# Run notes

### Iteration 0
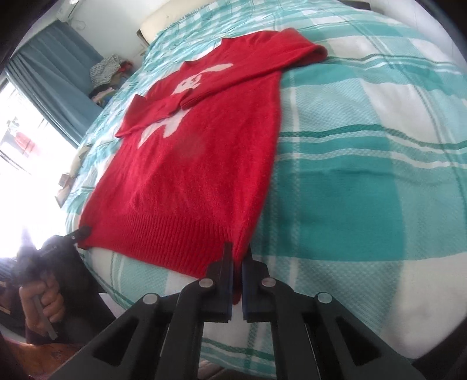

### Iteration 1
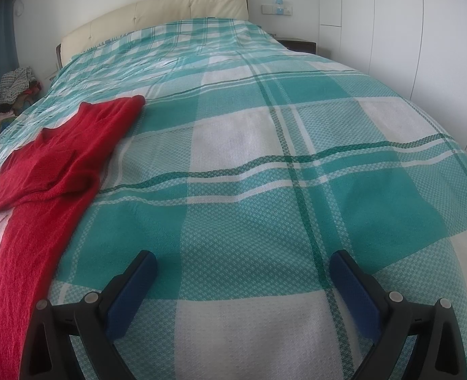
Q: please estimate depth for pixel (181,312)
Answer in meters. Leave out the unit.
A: 0.076
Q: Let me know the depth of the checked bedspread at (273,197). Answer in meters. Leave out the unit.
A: 0.122
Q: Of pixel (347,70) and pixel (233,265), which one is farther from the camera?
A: pixel (347,70)
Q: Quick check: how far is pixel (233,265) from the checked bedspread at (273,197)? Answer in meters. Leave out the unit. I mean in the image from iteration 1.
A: 0.049
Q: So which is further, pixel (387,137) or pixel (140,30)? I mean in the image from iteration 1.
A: pixel (140,30)
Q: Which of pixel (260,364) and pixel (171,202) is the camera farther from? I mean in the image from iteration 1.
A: pixel (171,202)
